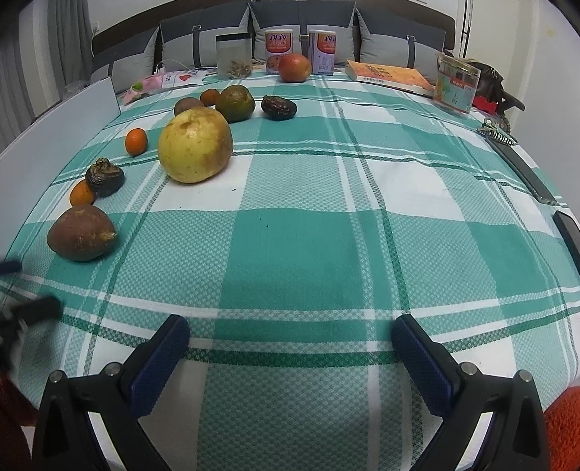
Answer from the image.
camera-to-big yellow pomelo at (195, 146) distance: 0.155 metres.
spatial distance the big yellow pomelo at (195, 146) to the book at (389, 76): 0.511 metres.
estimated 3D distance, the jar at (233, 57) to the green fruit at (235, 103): 0.323 metres.
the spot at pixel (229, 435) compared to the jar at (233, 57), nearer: The spot at pixel (229, 435).
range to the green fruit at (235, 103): 0.244 metres.
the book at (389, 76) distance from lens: 0.433 metres.
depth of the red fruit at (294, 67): 0.375 metres.
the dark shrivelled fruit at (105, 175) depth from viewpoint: 0.167 metres.
